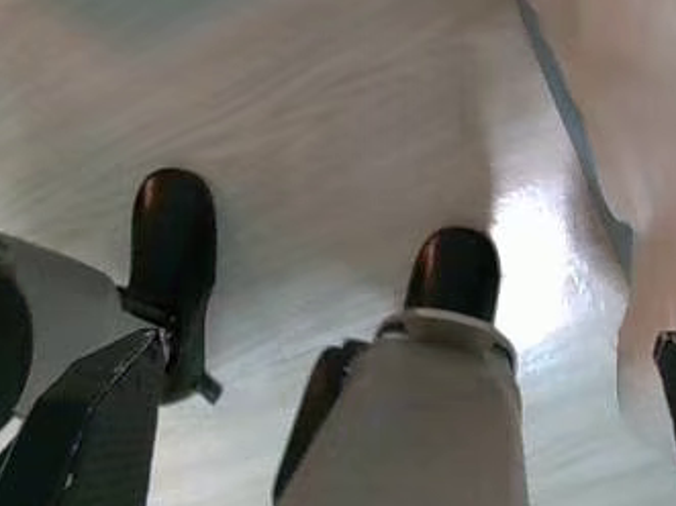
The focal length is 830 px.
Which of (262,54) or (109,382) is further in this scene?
(262,54)

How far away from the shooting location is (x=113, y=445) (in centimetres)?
9.2

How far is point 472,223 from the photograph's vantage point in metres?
0.595

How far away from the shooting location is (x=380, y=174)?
60.3 centimetres

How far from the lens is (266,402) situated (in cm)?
64.5

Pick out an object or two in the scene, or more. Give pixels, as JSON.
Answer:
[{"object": "pale floor", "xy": [99, 76]}]

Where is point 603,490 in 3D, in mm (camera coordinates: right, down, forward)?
(194, 172, 599)

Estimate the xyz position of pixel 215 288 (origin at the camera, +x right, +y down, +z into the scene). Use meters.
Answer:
(-0.093, 0.027, 0.637)

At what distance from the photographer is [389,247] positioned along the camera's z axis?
2.006 ft

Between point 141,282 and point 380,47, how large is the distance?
24.0 cm

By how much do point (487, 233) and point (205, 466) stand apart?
288 millimetres

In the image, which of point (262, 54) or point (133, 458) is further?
point (262, 54)

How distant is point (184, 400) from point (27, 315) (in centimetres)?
30.9

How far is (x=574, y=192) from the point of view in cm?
58.6

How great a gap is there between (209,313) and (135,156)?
0.132 meters

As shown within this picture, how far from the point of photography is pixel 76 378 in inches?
3.75

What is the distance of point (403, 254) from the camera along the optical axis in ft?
2.003
